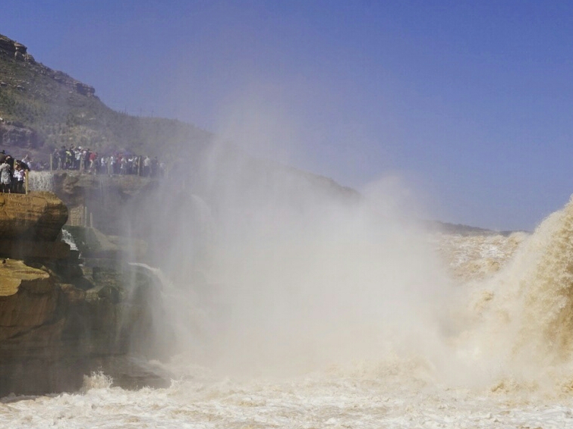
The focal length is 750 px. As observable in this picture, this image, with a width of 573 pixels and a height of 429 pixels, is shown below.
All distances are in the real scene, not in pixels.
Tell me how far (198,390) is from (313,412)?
2960mm

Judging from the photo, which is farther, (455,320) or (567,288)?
(455,320)

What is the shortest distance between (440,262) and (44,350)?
11.7 metres

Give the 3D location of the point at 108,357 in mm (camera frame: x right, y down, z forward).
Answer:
(-3586, 2875, 14558)

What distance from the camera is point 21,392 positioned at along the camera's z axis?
12.6 metres

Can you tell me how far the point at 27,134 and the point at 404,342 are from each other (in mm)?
26666

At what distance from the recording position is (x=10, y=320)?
11.6 metres

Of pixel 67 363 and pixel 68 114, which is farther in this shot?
pixel 68 114

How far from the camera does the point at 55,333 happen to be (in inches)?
505

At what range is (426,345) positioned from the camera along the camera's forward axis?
16524mm

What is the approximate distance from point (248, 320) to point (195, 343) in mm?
1834

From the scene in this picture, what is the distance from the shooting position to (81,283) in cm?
1441

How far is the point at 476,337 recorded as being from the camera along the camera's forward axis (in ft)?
54.6

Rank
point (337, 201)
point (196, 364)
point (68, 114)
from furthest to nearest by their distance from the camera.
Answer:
point (68, 114) > point (337, 201) > point (196, 364)

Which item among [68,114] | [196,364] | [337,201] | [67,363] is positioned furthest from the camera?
[68,114]

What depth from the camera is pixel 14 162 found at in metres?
16.8

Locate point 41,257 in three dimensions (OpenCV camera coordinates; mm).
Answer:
(-4491, 769, 13240)

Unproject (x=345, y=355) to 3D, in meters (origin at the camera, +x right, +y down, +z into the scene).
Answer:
(1.27, 3.11, 16.49)

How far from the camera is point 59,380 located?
13.3 meters

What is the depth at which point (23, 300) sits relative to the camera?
465 inches

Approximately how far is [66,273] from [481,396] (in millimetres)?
7888

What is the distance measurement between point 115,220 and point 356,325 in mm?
9591
